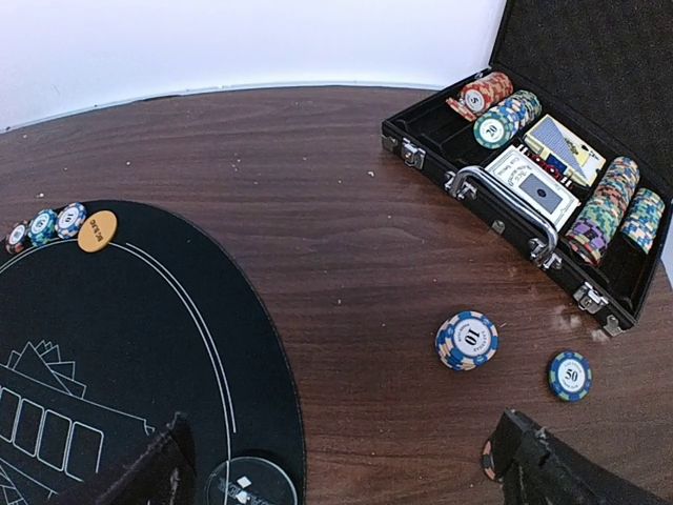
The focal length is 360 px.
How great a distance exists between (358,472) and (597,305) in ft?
0.740

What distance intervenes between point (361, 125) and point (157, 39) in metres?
0.308

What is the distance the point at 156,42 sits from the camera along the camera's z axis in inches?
15.18

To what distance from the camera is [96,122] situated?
414 millimetres

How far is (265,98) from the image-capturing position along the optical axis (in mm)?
416

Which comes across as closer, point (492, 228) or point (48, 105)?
point (492, 228)

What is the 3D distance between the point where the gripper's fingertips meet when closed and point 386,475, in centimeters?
14.6

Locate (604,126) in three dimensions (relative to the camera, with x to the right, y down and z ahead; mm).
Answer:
(311, -145, 326)

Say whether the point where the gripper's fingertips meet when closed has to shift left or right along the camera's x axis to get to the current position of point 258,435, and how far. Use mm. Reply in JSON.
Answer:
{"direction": "left", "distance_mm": 58}

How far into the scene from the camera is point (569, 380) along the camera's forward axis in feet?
0.728

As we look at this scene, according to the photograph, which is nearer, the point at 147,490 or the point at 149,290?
the point at 147,490

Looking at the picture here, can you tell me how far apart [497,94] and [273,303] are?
33.6cm

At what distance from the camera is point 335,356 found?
0.808 feet

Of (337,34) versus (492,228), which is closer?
(492,228)

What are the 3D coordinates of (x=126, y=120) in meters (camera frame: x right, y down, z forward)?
(-0.297, -0.178, 0.410)

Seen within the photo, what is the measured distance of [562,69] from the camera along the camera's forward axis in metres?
0.326

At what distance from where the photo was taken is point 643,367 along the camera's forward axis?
226 mm

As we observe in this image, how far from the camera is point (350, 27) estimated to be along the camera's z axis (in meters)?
0.383

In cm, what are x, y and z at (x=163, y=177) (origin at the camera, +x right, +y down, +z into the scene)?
(-19.0, -7.7, 34.4)

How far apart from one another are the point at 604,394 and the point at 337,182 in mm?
306

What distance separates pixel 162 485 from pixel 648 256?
403mm

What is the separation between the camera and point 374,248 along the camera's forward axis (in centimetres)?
29.5

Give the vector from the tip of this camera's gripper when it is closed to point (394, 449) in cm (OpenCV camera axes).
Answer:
(3.4, 7.8, 11.8)

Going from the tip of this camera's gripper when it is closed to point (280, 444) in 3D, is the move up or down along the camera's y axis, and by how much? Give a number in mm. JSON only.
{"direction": "down", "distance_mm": 74}

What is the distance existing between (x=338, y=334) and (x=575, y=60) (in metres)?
0.388

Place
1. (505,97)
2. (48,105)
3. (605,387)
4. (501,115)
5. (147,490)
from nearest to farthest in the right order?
1. (147,490)
2. (605,387)
3. (501,115)
4. (505,97)
5. (48,105)

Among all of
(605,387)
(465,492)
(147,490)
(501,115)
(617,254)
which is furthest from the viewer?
(501,115)
